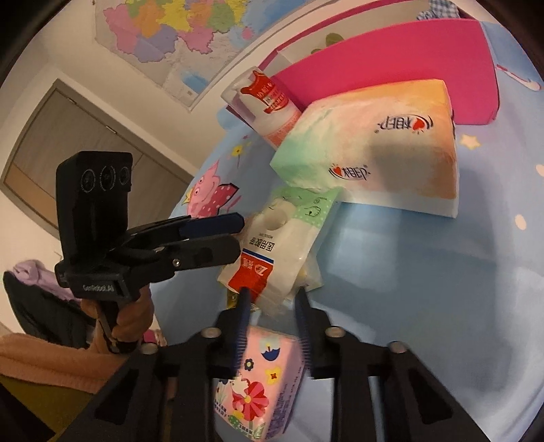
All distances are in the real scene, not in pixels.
The spot at column 275, row 91 lies at a distance from the spot at column 326, row 379 of about 8 in.
The spot at column 354, row 232 lies at a distance from the spot at column 201, row 212 of about 11 in.
The spot at column 444, row 210 lies at a distance from the spot at column 163, row 210 of about 60 in.
